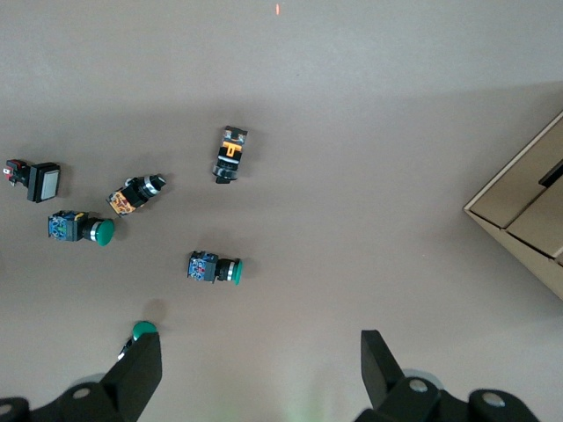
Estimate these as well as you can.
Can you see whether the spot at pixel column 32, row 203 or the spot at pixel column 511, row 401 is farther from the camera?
The spot at pixel column 32, row 203
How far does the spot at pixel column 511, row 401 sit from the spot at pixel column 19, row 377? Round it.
Approx. 0.76 m
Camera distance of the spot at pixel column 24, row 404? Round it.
Approx. 0.10 m
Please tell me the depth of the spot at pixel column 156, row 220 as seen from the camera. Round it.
Approx. 0.50 m
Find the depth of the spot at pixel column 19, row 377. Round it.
Approx. 0.59 m
